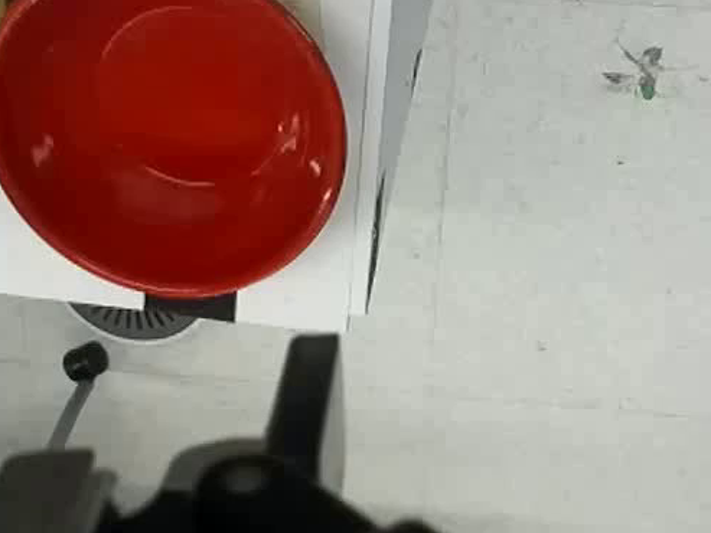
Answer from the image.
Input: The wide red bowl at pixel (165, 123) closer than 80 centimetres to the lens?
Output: Yes.
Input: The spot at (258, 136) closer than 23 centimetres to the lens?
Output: No.
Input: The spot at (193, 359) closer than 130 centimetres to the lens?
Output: No.
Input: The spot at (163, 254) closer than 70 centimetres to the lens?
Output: Yes.
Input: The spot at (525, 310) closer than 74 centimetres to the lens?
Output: No.
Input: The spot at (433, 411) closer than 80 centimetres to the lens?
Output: No.
